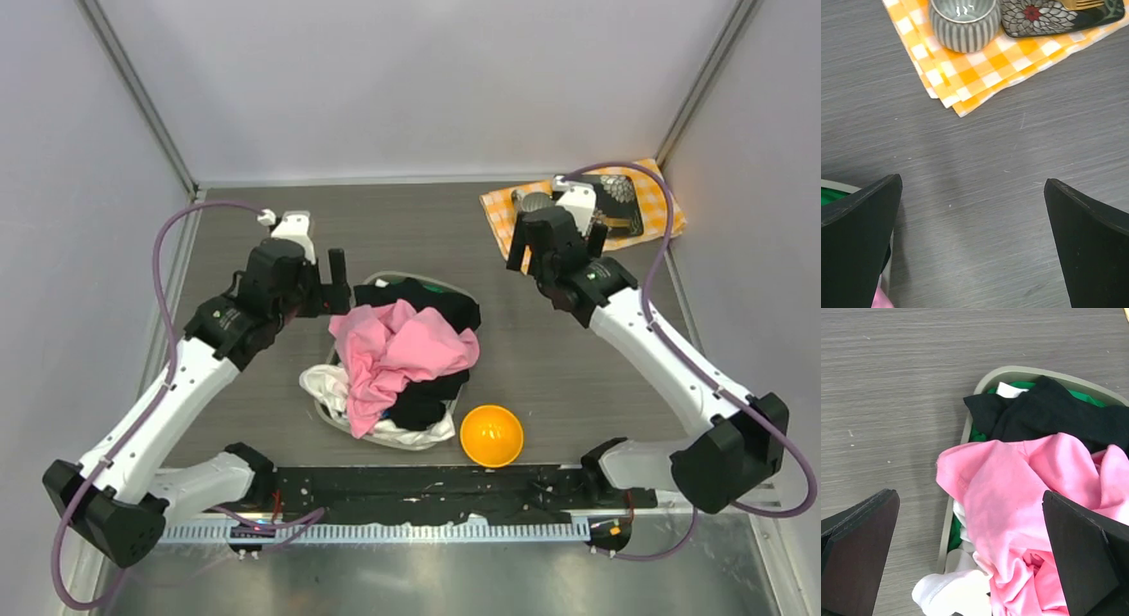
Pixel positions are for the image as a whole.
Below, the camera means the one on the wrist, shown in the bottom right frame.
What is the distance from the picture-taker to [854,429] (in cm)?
35.9

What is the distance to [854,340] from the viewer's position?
369 mm

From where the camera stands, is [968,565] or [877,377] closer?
[968,565]

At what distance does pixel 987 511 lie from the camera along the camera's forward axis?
24.9cm

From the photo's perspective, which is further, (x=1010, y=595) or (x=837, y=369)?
(x=837, y=369)

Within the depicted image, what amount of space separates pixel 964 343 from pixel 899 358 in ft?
0.34

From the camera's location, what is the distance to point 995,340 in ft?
1.32

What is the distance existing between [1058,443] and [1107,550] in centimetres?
21.0

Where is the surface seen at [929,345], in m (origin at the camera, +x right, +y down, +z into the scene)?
(-0.070, -0.178, 0.385)

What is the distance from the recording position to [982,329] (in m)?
0.40

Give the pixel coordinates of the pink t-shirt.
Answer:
(1026,500)

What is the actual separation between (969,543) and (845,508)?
181mm

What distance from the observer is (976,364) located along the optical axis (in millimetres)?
394

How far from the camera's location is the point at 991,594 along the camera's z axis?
285mm

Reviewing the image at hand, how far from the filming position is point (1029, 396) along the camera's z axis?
0.31 m

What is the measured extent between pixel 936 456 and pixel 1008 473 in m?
0.15

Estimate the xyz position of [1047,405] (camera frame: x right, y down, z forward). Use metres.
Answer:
(0.087, -0.068, 0.303)

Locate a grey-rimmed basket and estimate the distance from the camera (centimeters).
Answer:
(1026,371), 34.0 centimeters

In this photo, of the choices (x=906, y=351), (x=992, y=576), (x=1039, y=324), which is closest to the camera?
(x=992, y=576)
